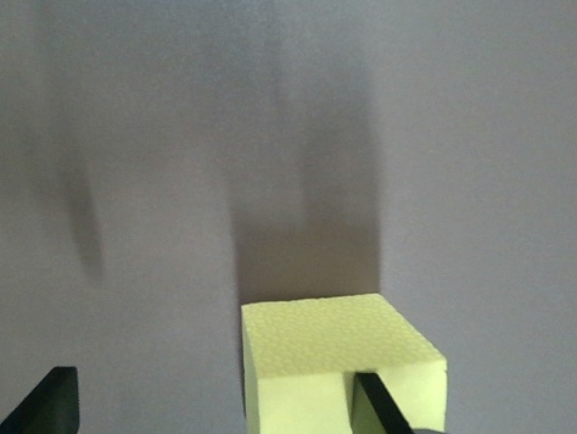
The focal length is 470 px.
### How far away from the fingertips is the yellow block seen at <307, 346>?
3.6 cm

